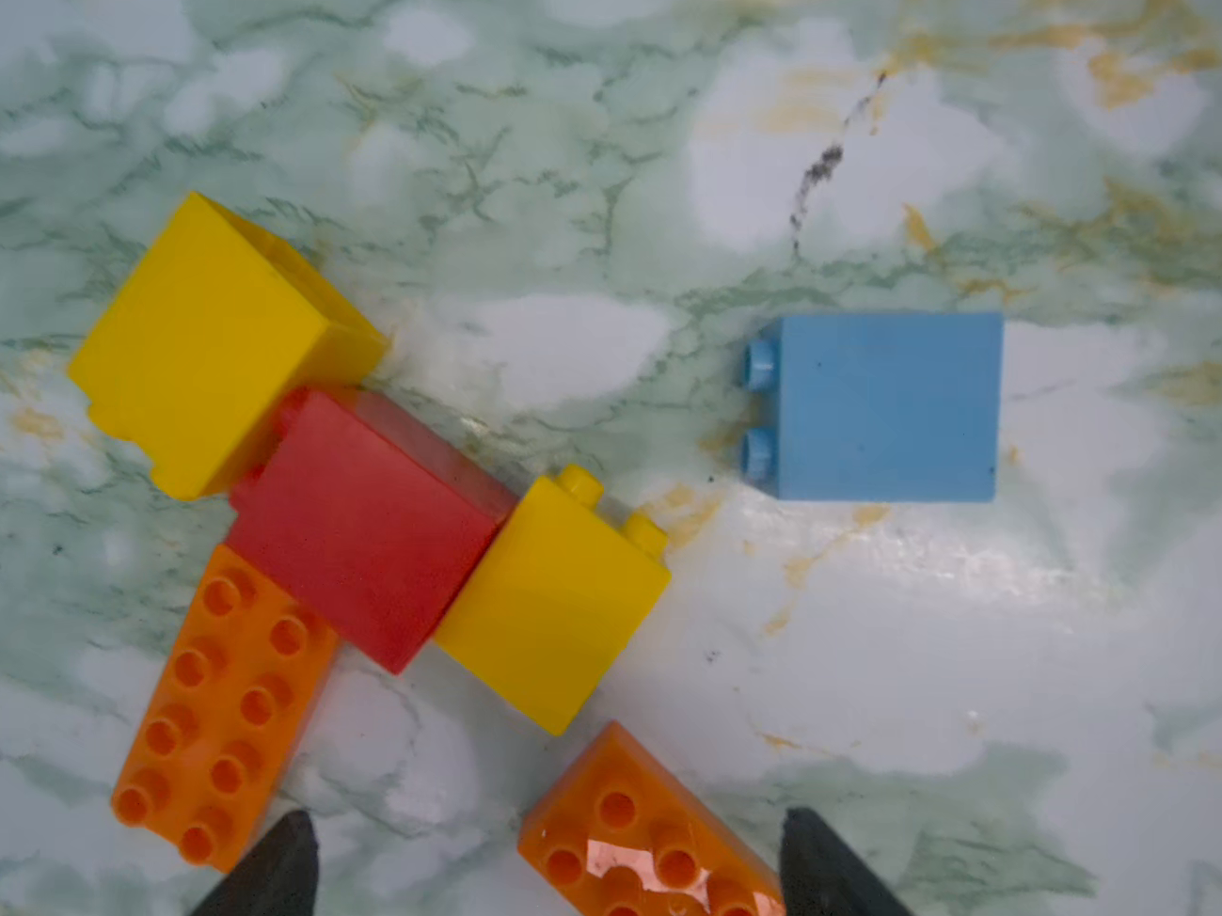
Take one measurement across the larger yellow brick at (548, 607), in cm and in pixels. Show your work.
Physical span ≈ 3.9 cm
Opposite edges: (491, 687), (608, 524)
Apparent span = √((608 - 491)² + (687 - 524)²) = 201 px
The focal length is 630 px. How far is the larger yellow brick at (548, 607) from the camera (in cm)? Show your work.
Distance = focal length × physical span / apparent span = 630 × 3.9 / 201 = 12.2 cm
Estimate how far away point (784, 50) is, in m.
0.126
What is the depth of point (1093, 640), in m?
0.130
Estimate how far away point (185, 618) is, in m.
0.148
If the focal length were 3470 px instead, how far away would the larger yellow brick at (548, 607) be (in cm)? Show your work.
Distance = focal length × physical span / apparent span = 3470 × 3.9 / 201 = 67.3 cm
